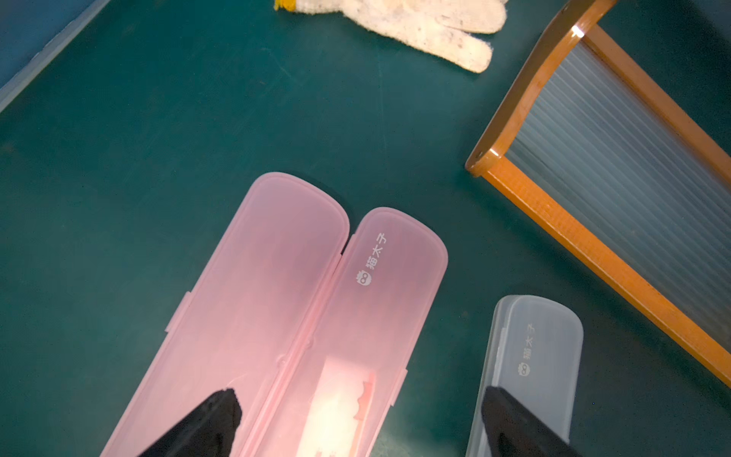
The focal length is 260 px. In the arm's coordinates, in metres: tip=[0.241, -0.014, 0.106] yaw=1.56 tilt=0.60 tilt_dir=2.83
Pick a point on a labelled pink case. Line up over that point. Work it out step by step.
Labelled pink case: at (293, 327)
Going straight down, the gripper lands at: (336, 339)
Offset right in the picture ≈ -0.030 m
Offset up in the picture ≈ 0.009 m
Picture right, in the arm's axes = (cos(yaw), sin(yaw)) = (cos(1.56), sin(1.56)) = (0.011, 1.000)
Picture up, in the arm's axes = (-sin(yaw), cos(yaw)) = (-1.000, 0.011)
Move = offset right × picture right + offset up × picture up = -0.030 × (0.011, 1.000) + 0.009 × (-1.000, 0.011) = (-0.009, -0.030) m
Goal = tip + move = (0.241, -0.014) + (-0.009, -0.030) = (0.232, -0.044) m
Distance to move = √((-0.009)² + (-0.030)²) = 0.031 m
Lined up already (within 0.02 m)? 0.031 ≥ 0.02, so no
